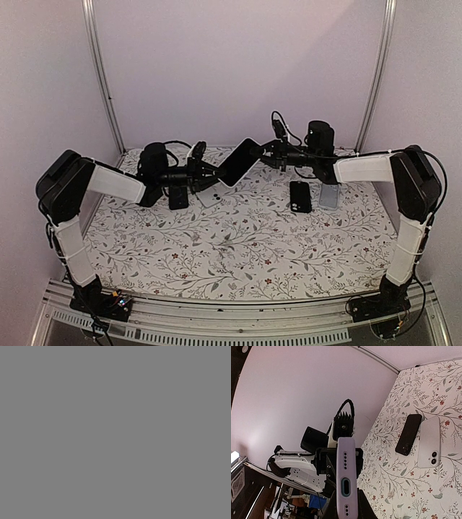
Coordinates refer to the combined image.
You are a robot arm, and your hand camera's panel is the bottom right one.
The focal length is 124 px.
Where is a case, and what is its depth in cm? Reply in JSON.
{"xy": [346, 480], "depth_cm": 6.9}
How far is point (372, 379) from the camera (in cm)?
67.9
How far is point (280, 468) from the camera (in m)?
0.436
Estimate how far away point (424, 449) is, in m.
0.286
